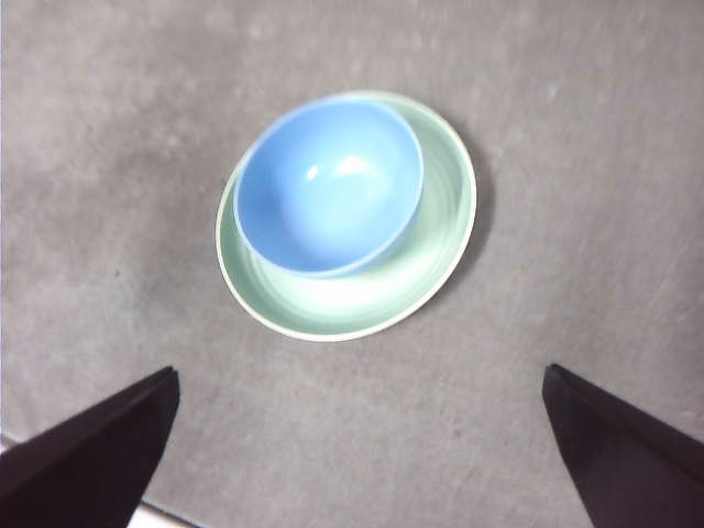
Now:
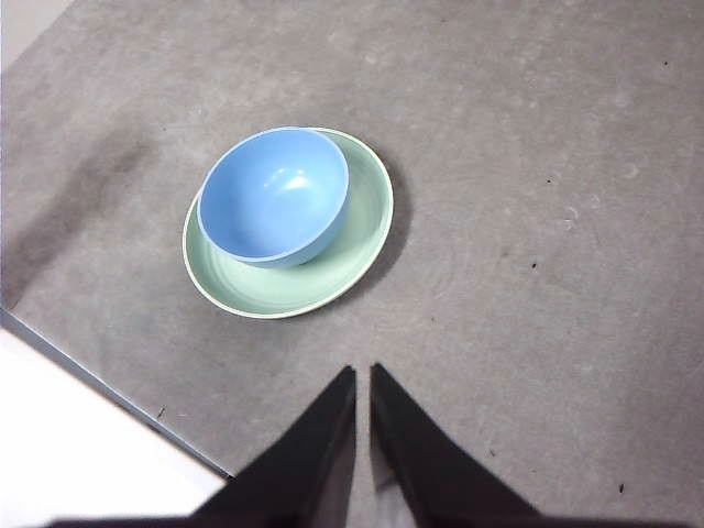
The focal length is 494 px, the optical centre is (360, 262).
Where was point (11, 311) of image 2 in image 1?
out of view
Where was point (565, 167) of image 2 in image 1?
[480, 102]
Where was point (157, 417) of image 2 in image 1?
hidden
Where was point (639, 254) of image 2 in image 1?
[574, 180]
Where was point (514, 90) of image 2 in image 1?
[411, 29]
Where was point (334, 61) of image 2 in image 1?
[216, 39]
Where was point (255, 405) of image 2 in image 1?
[198, 439]
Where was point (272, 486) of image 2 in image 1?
on the gripper
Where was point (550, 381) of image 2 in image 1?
[504, 340]
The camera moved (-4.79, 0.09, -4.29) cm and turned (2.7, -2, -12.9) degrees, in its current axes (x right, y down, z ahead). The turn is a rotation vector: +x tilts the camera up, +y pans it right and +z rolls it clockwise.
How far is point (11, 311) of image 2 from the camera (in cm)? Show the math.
Same point in image 1: out of view, so can't triangulate
Depth by eye ≈ 50.4 cm
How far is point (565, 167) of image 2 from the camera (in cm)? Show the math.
Same point in image 1: (480, 102)
Lens distortion: small
With the camera's turn undone = (480, 102) rotated by (-2.7, 2, 12.9) degrees = (527, 158)
Disparity in x = 527 - 565 = -38 px
Pixels from centre = 527 - 360 = 167 px
Depth = (focal length · move right - pixels from centre · move ahead) / disparity = (494 · (-4.79) - 167 · (-4.29)) / (-38) = (-2366.26 - (-716.43)) / (-38) = -1649.83 / (-38) = 43.4 cm
